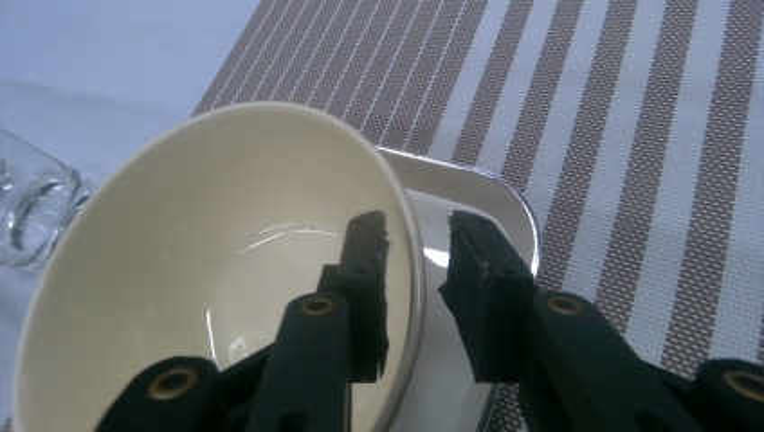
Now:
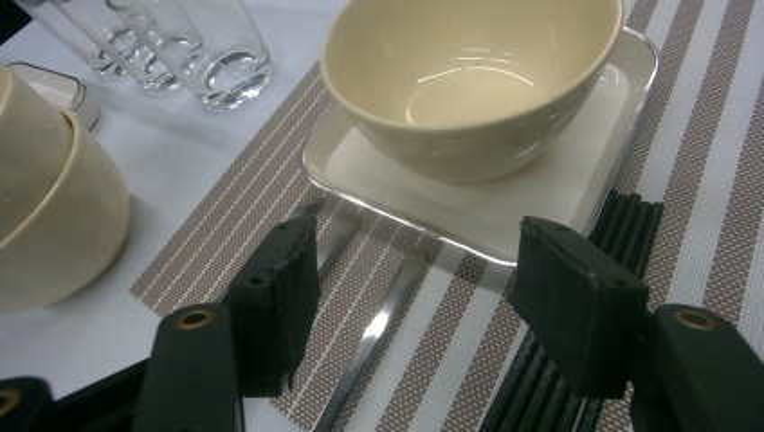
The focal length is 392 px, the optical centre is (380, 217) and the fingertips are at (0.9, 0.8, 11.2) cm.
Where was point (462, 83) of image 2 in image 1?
[283, 247]
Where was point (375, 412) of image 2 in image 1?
out of view
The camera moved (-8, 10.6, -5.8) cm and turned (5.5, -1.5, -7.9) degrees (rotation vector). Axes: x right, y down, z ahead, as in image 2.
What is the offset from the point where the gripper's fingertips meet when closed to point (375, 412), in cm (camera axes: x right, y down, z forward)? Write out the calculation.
In image 1: out of view, so can't triangulate
Depth ≈ 15.9 cm
Right of the camera = (x - centre x) × depth / focal length = (375 - 380) × 15.9 / 392 = -0.2 cm
Down from the camera = (y - centre y) × depth / focal length = (412 - 217) × 15.9 / 392 = 7.9 cm
Offset = (right, down, depth) - fingertips = (-0.2, 7.9, 15.9) - (0.9, 0.8, 11.2) = (-1.1, 7.1, 4.7) cm
Between the fingers? no
